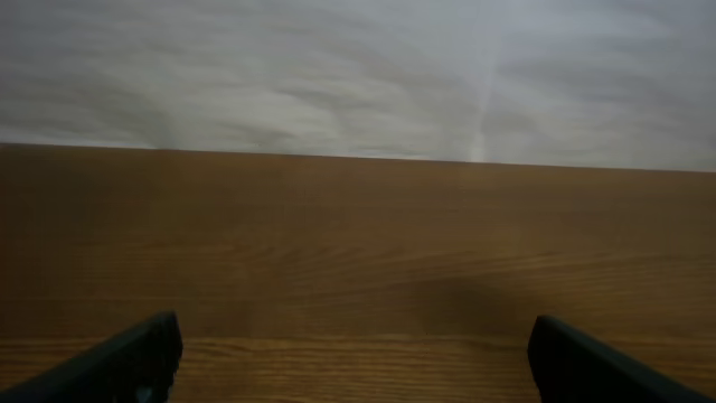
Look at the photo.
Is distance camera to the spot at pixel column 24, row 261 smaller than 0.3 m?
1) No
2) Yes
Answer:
1
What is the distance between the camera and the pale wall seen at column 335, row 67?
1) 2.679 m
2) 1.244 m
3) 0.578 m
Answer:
3
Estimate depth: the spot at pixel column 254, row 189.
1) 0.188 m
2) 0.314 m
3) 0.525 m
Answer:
3
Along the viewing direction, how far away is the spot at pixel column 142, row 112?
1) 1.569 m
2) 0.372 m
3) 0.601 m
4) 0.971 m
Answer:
3
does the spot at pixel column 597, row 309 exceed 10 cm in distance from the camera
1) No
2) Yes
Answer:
2
